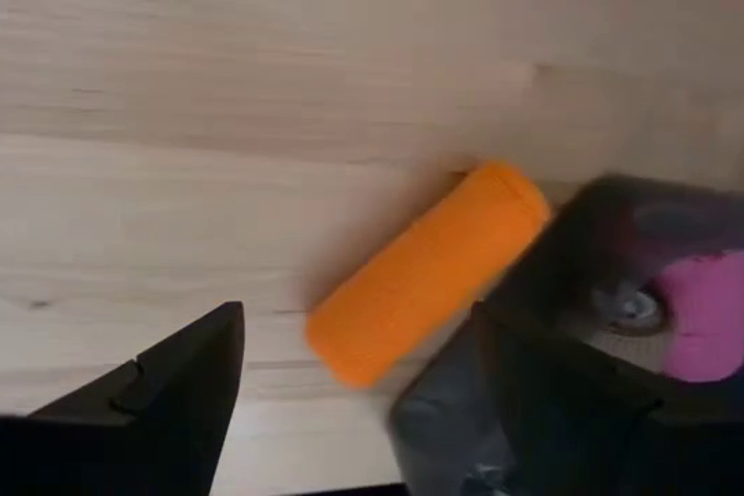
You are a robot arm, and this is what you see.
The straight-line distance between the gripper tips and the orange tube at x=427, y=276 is 0.072 m.
